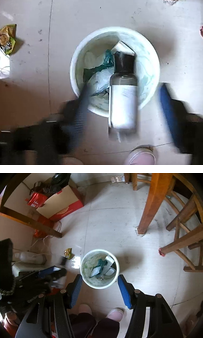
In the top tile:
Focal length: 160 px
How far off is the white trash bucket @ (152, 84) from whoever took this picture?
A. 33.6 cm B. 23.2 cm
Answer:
A.
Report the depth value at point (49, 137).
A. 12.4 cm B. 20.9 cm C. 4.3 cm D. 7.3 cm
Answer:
D.
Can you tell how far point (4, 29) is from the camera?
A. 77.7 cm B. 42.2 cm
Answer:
B.
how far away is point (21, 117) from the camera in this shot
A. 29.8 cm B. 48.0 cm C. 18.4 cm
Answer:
B.
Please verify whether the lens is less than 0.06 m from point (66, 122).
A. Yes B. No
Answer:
B.
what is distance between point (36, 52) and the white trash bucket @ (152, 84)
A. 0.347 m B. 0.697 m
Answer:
A.
